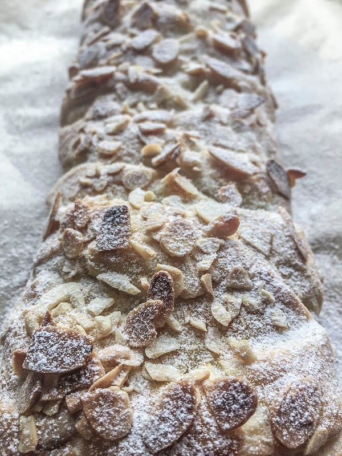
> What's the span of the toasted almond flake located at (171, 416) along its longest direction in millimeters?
18 mm.
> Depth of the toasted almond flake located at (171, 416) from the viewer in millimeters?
152 mm.
